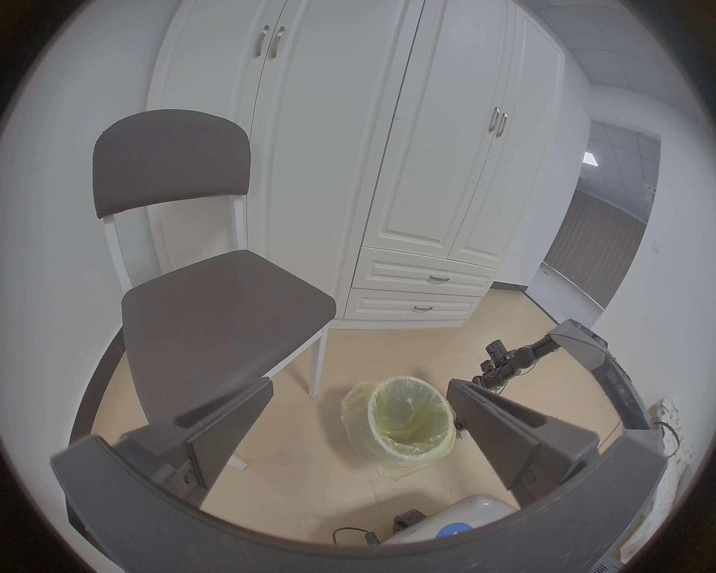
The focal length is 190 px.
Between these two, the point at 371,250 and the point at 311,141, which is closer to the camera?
the point at 311,141

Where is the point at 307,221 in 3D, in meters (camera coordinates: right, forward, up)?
(-0.163, 0.609, 0.216)

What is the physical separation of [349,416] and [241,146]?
755 mm

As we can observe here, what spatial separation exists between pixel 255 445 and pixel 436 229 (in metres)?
0.983

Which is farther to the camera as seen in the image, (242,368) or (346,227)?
(346,227)

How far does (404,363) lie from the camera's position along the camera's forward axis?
2.774 feet

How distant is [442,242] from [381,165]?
40.1 centimetres

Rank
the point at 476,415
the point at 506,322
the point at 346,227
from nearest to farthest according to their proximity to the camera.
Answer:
the point at 476,415 < the point at 346,227 < the point at 506,322

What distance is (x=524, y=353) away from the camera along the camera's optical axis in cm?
40.1

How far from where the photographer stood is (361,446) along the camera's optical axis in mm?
388

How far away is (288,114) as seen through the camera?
407 millimetres

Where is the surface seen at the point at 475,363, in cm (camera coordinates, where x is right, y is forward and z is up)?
(64.9, 91.8, -41.6)

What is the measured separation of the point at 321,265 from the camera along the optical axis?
71.3 centimetres

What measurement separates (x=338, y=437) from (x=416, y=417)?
260mm

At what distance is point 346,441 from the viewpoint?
0.521m

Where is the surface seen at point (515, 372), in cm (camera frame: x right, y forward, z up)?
(44.6, 42.2, -23.9)

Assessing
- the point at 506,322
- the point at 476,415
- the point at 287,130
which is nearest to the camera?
the point at 476,415

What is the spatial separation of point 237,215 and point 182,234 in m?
0.266

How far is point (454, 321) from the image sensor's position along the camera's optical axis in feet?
3.597

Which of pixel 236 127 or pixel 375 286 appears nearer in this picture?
pixel 236 127

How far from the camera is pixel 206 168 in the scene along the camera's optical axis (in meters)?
0.333

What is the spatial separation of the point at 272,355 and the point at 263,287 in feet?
0.574

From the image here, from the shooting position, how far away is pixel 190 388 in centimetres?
18.4
